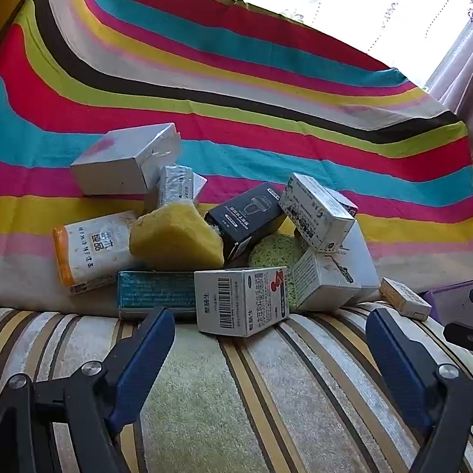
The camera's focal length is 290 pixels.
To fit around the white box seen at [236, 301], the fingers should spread 4.0 cm.
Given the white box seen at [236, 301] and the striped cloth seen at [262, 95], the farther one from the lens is the striped cloth.
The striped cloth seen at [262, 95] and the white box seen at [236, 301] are 45.8 cm apart.
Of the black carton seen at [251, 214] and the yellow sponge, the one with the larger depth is the black carton.
